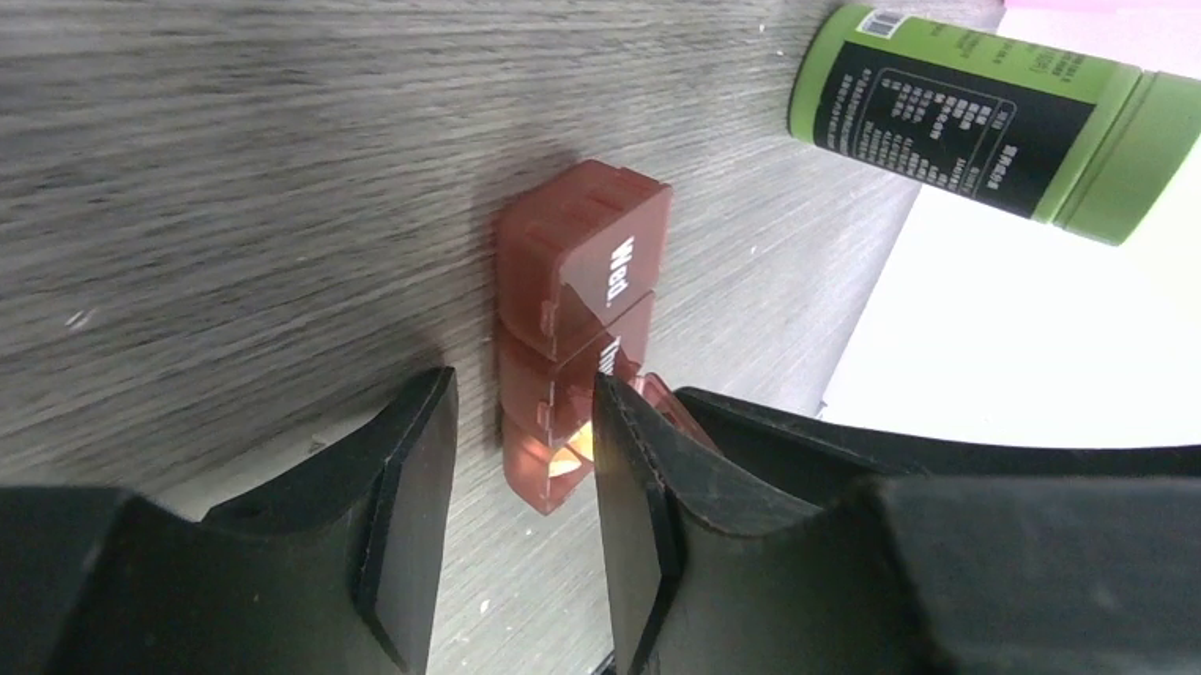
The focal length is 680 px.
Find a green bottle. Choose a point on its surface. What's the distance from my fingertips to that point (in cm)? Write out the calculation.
Where the fingertips would meet: pixel (517, 382), depth ≈ 14.9 cm
Green bottle: pixel (1050, 131), depth ≈ 19.4 cm
Forward = object depth − fingertip depth = 19.4 − 14.9 = 4.5 cm
Right of the fingertips ≈ 15.2 cm
Down from the fingertips ≈ -6.6 cm
Total distance = √(forward² + right² + down²) = √(4.5² + 15.2² + (-6.6)²) = 17.2 cm
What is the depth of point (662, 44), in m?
0.161
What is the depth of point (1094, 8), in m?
0.422
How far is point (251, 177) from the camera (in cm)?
9.4
